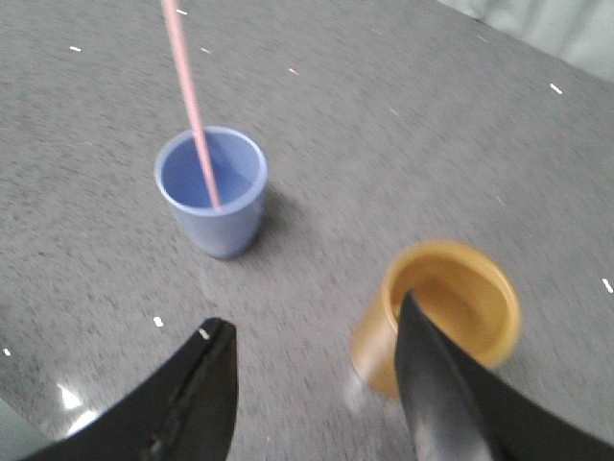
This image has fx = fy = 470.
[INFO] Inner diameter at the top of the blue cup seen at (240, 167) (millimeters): 71
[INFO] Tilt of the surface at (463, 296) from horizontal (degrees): 86
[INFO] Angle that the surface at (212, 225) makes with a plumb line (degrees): 7
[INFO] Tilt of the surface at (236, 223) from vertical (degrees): 7
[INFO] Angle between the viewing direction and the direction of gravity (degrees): 28
